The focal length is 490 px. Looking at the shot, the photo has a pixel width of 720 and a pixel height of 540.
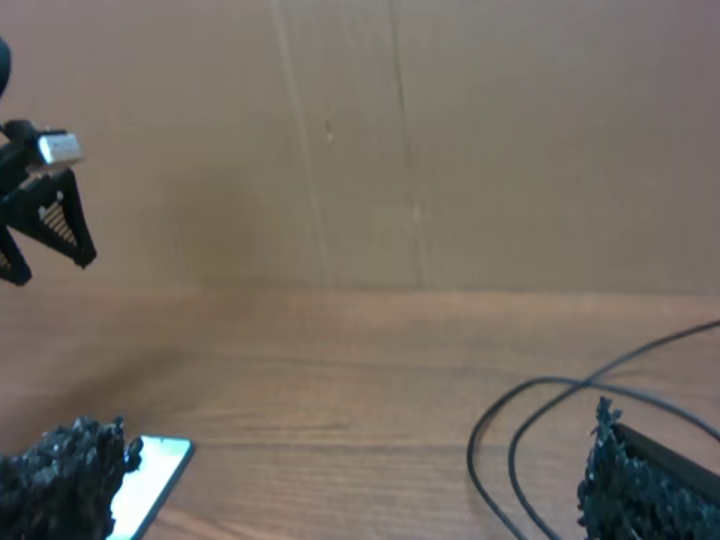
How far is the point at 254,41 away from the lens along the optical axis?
59.2cm

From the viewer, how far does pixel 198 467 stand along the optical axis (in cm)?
47.4

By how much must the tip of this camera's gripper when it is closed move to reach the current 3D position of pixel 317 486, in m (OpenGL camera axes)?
(-0.037, -0.158, -0.337)

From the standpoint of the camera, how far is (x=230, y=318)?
704 mm

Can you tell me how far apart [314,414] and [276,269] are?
29.6 cm

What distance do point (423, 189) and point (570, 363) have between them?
266 mm

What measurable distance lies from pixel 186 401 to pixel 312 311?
0.205m

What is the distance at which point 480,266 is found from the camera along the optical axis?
64.1 cm

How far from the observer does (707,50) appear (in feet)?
1.501

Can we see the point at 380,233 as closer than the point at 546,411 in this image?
No

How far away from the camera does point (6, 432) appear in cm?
57.0

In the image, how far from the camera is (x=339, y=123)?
608 mm

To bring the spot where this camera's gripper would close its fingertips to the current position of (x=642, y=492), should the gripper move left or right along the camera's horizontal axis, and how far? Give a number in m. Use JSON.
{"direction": "right", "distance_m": 0.046}

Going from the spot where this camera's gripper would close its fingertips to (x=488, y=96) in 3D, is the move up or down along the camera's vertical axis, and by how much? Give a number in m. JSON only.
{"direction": "up", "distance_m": 0.227}

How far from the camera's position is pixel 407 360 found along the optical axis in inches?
22.03

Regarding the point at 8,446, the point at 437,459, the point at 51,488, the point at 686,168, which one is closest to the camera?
the point at 51,488

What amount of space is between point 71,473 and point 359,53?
22.07 inches

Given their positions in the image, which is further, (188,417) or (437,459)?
(188,417)

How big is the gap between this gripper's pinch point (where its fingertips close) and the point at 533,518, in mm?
347

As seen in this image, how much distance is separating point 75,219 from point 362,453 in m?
0.326

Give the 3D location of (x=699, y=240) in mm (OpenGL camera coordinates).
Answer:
(381, 33, -541)

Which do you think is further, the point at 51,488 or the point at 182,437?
the point at 182,437

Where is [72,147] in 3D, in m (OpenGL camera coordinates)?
(-0.269, 0.115, -0.452)

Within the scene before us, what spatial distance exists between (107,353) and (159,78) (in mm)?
387

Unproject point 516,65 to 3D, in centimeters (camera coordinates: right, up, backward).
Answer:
(16.7, 21.8, -51.5)

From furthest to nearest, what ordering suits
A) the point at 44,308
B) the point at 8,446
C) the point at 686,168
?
the point at 44,308 > the point at 8,446 > the point at 686,168

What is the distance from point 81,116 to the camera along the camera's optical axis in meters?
0.726
